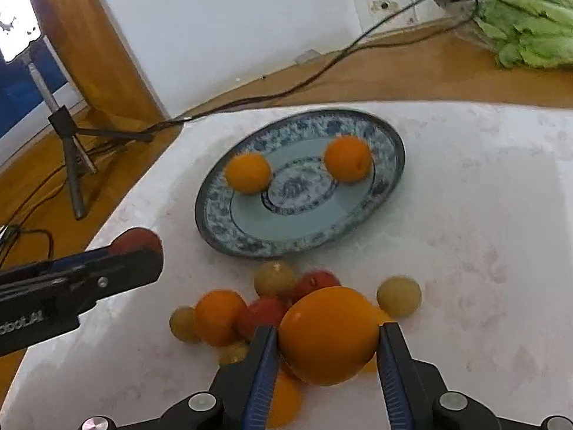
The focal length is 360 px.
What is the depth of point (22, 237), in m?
0.45
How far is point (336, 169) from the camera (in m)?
0.27
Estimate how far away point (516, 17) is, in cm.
34.5
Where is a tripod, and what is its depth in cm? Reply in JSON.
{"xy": [76, 156], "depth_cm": 40.6}
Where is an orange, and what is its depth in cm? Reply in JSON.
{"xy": [327, 334], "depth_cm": 10.7}
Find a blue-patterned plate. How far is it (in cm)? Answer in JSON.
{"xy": [305, 209], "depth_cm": 27.3}
